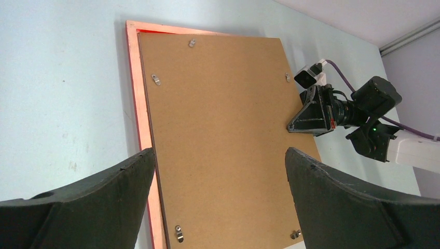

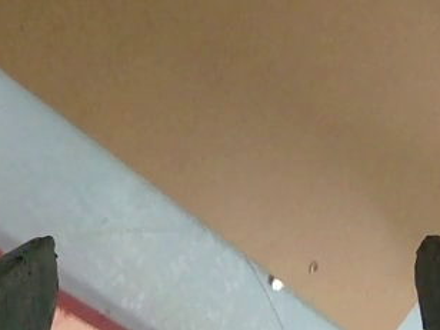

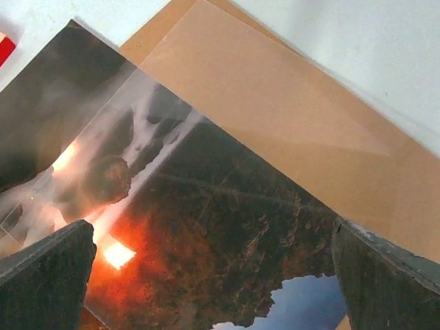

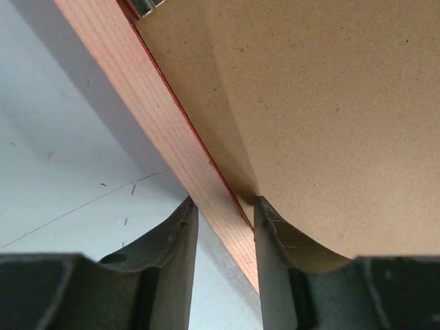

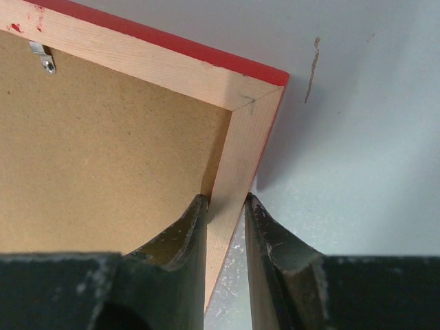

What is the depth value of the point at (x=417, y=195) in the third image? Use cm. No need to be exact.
about 35 centimeters
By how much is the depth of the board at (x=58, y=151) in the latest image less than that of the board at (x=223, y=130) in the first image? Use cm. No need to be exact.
22 centimeters
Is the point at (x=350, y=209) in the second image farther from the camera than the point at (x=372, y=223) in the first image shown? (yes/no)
yes
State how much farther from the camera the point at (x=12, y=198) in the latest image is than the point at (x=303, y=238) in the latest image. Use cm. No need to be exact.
about 5 centimeters
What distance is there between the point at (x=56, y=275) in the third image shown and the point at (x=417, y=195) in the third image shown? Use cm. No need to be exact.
about 32 centimeters
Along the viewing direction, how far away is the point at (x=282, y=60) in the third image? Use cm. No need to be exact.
about 40 centimeters
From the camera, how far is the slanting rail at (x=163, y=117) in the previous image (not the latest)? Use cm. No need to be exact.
about 12 centimeters
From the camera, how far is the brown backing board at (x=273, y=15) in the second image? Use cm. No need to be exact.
about 21 centimeters
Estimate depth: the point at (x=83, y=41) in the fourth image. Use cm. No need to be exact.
about 10 centimeters
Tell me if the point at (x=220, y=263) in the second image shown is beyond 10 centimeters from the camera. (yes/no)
yes
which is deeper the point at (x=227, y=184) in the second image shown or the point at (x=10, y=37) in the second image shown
the point at (x=227, y=184) in the second image shown
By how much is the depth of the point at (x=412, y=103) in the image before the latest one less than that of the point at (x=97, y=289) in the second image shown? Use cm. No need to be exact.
7 centimeters
